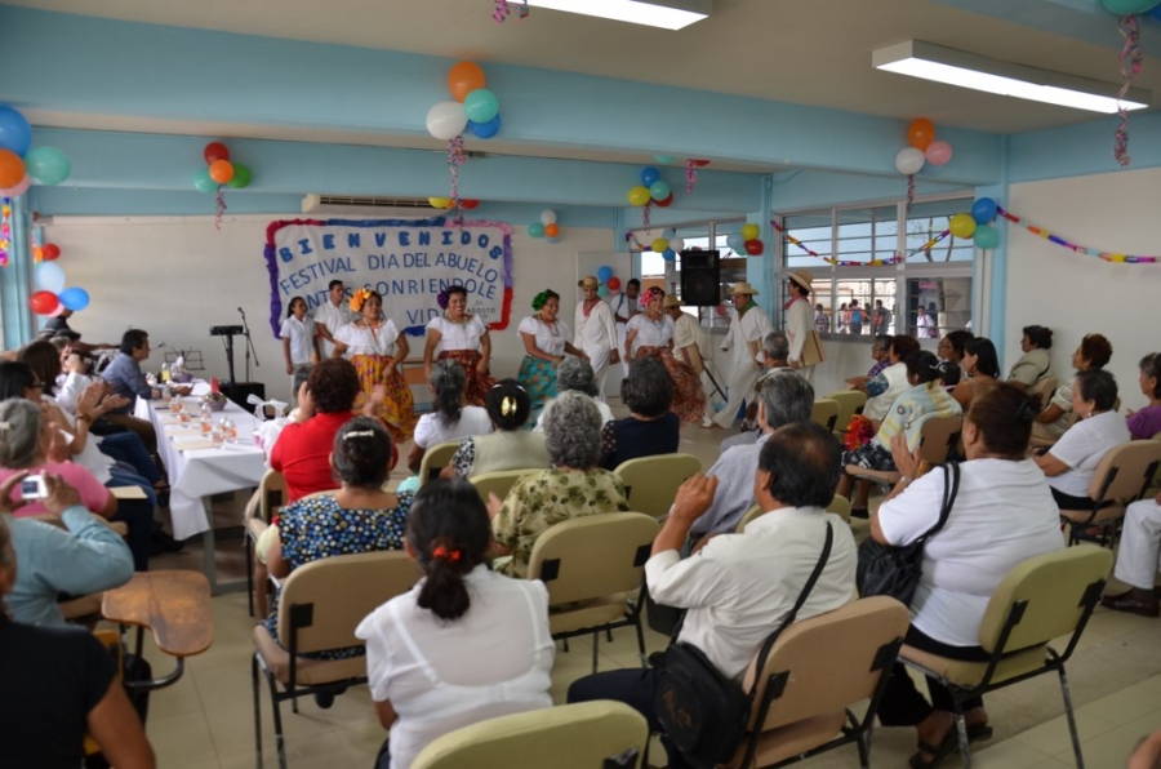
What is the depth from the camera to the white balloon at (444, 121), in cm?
475.8
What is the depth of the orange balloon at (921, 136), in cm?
671.1
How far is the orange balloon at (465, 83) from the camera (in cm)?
478.9
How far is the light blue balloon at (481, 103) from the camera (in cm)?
472.7
